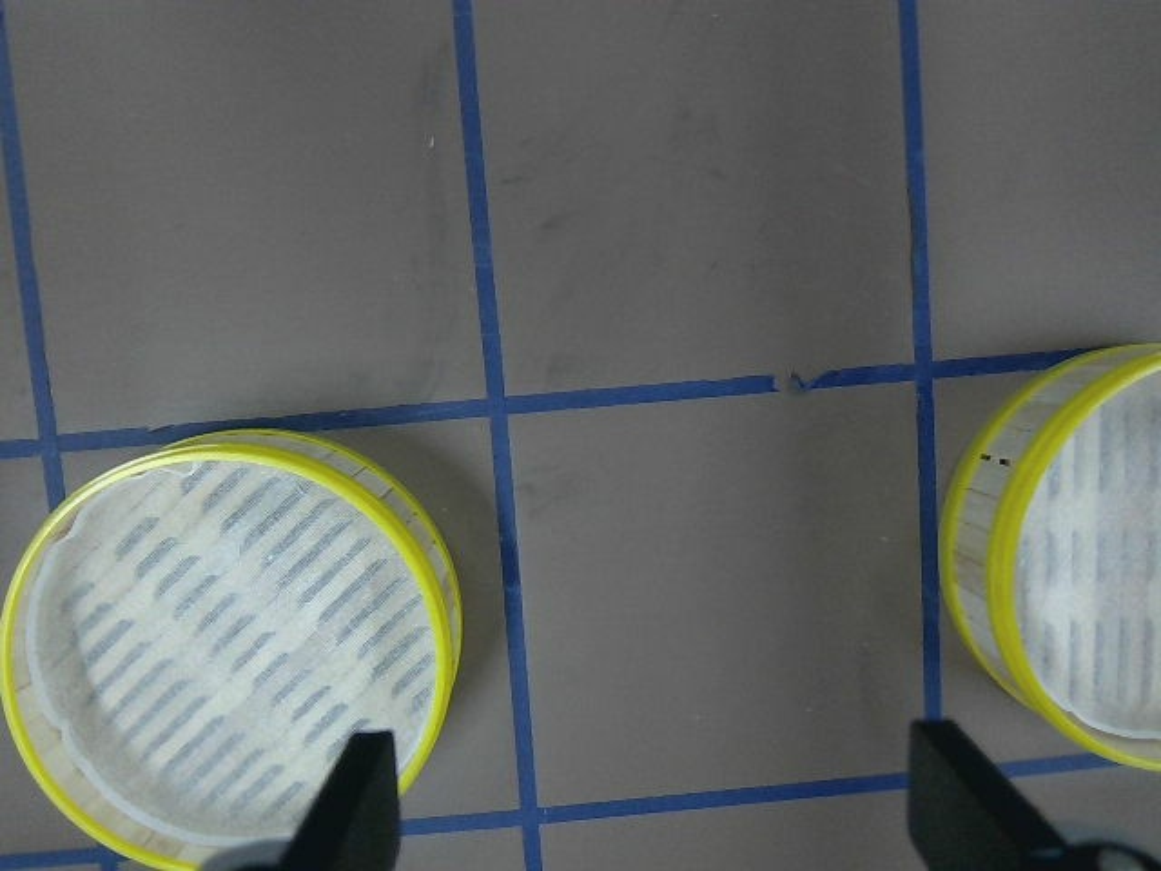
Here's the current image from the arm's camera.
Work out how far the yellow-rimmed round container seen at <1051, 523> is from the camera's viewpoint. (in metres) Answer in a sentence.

In this image, the depth of the yellow-rimmed round container seen at <1051, 523> is roughly 0.454 meters.

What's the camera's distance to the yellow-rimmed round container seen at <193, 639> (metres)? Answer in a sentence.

The yellow-rimmed round container seen at <193, 639> lies at roughly 0.444 meters from the camera.

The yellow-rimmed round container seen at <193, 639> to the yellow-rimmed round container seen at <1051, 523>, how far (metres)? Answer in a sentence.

A straight line from the yellow-rimmed round container seen at <193, 639> to the yellow-rimmed round container seen at <1051, 523> would be 0.465 meters long.

